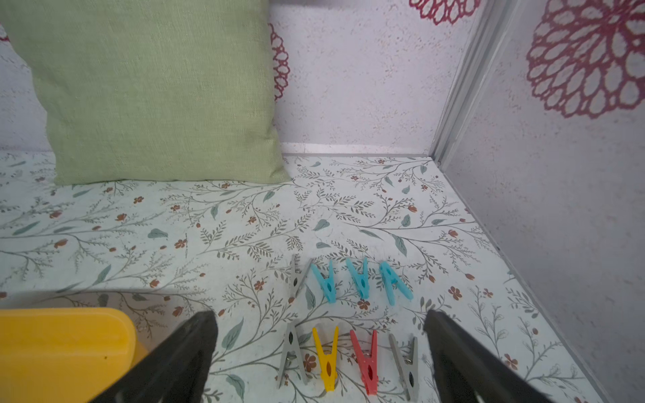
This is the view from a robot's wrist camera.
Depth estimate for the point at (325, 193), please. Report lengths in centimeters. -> 43.7 cm
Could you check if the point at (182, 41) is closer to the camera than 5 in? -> no
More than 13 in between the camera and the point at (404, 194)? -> yes
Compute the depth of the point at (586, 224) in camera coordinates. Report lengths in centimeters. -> 29.7 cm
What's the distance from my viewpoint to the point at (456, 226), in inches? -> 15.4 in
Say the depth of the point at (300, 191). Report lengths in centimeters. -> 44.1 cm
